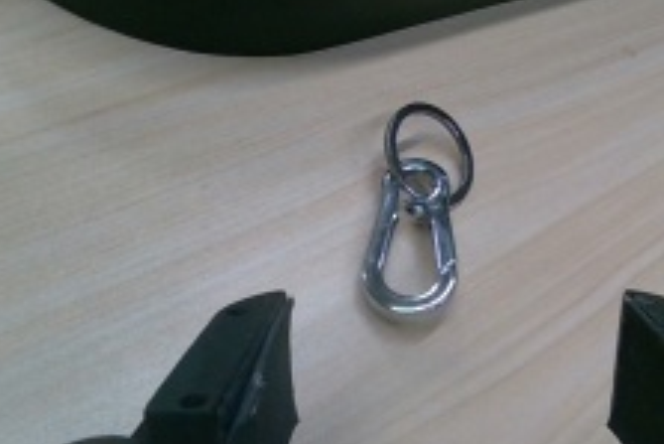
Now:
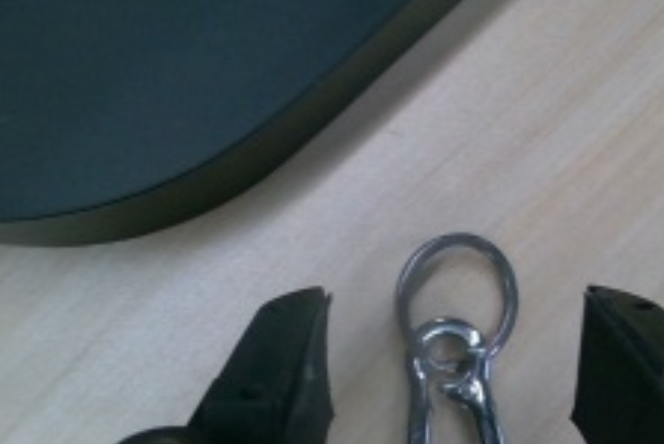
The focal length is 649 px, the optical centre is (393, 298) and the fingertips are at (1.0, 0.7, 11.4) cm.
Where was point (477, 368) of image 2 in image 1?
[439, 200]
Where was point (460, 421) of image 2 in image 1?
[415, 237]
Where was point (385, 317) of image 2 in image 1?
[372, 158]
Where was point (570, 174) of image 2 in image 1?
[517, 125]
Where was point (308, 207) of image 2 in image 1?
[325, 79]
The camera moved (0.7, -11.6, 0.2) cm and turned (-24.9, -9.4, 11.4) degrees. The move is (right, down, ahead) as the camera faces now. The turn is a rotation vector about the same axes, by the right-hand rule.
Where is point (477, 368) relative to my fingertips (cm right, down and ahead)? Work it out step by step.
In image 1: (439, 200)
Lens distortion: small
Without the rotation = (439, 200) rotated by (24.9, 9.4, -11.4) degrees = (511, -159)
Shift in y = -159 − 368 = -527 px
Pixels from centre = -159 − 298 = -457 px
Depth = (focal length × move down − pixels from centre × move ahead) / shift = (649 × (-11.6) − (-457) × 0.2) / (-527) = (-7528.4 − (-91.4)) / (-527) = -7437 / (-527) = 14.1 cm
Right of the camera = (x − centre x) × depth / focal length = (477 − 393) × 14.1 / 649 = 1.8 cm
Down from the camera = (y − centre y) × depth / focal length = (368 − 298) × 14.1 / 649 = 1.5 cm
From the fingertips = (right, down, depth) − fingertips = (1.8, 1.5, 14.1) − (1.0, 0.7, 11.4) = (0.8, 0.8, 2.7) cm
Between the fingers? no
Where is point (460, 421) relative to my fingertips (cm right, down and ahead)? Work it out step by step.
In image 1: (415, 237)
Lens distortion: small
Without the rotation = (415, 237) rotated by (24.9, 9.4, -11.4) degrees = (490, -100)
Shift in y = -100 − 421 = -521 px
Pixels from centre = -100 − 298 = -398 px
Depth = (focal length × move down − pixels from centre × move ahead) / shift = (649 × (-11.6) − (-398) × 0.2) / (-521) = (-7528.4 − (-79.6)) / (-521) = -7448.8 / (-521) = 14.3 cm
Right of the camera = (x − centre x) × depth / focal length = (460 − 393) × 14.3 / 649 = 1.5 cm
Down from the camera = (y − centre y) × depth / focal length = (421 − 298) × 14.3 / 649 = 2.7 cm
From the fingertips = (right, down, depth) − fingertips = (1.5, 2.7, 14.3) − (1.0, 0.7, 11.4) = (0.5, 2.0, 2.9) cm
Between the fingers? no
